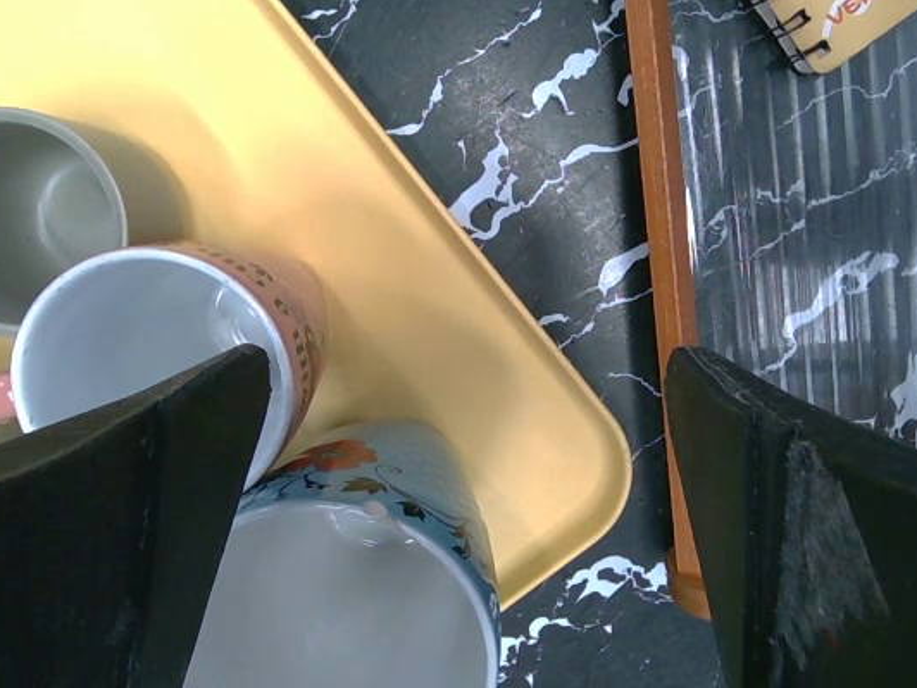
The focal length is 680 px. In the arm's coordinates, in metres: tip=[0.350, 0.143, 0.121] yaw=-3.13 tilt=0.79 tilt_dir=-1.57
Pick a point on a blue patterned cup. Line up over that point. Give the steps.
Blue patterned cup: at (354, 583)
Where the gripper would land: (471, 301)
Offset right in the picture ≈ -0.041 m
Offset up in the picture ≈ -0.096 m
Picture right, in the arm's axes = (cos(yaw), sin(yaw)) = (cos(-3.13), sin(-3.13)) = (-1.000, -0.012)
Picture up, in the arm's axes = (-sin(yaw), cos(yaw)) = (0.012, -1.000)
Move = offset right × picture right + offset up × picture up = -0.041 × (-1.000, -0.012) + (-0.096) × (0.012, -1.000) = (0.040, 0.096) m
New position = tip + move = (0.350, 0.143) + (0.040, 0.096) = (0.390, 0.239) m
Distance to move = √(0.040² + 0.096²) = 0.104 m
Lined up before moving (within 0.02 m)? 0.104 ≥ 0.02, so no
